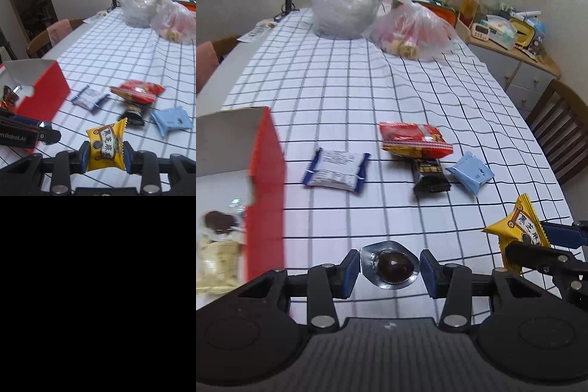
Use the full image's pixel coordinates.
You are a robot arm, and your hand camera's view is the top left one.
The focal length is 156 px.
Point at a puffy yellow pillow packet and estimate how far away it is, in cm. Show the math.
Pixel: (105, 146)
Edge pixels: (106, 125), (106, 167)
Apparent size = 167 − 125 = 42 px
Physical size ≈ 4.1 cm
Depth = focal length × physical size ÷ apparent size = 156 × 4.1 ÷ 42 = 15.2 cm
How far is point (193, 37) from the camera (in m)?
0.460
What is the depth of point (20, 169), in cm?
7.3
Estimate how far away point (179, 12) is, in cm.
43.1
